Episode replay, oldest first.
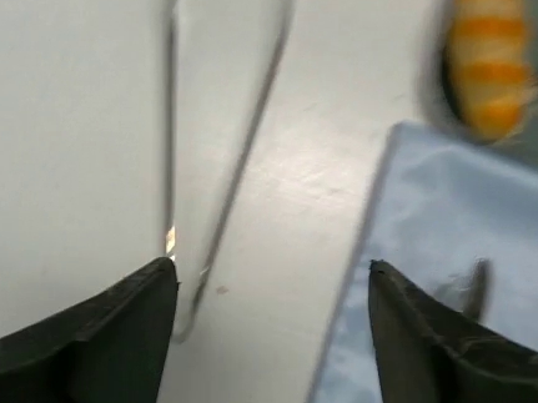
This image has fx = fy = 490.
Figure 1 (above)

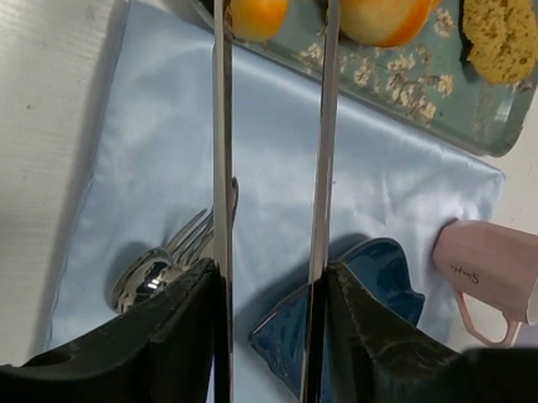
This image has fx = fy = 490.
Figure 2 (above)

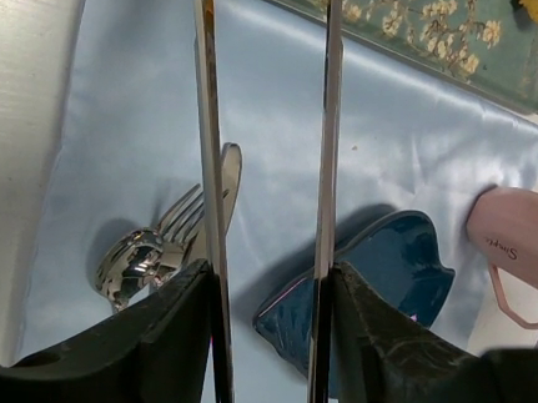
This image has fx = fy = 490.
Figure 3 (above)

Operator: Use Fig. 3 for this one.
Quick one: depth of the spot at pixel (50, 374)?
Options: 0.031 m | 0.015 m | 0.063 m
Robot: 0.063 m
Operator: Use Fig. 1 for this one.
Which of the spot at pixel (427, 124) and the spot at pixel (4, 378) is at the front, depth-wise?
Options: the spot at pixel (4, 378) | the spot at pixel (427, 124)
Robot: the spot at pixel (4, 378)
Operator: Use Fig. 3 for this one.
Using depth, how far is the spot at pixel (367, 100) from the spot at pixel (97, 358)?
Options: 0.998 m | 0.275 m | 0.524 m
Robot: 0.275 m
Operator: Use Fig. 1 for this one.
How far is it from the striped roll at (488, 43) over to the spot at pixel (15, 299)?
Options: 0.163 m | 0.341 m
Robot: 0.341 m
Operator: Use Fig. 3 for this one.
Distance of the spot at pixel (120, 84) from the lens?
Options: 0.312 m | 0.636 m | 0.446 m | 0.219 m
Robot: 0.219 m
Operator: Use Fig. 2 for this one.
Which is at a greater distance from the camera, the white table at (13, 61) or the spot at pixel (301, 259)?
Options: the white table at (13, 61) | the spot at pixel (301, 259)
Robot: the spot at pixel (301, 259)
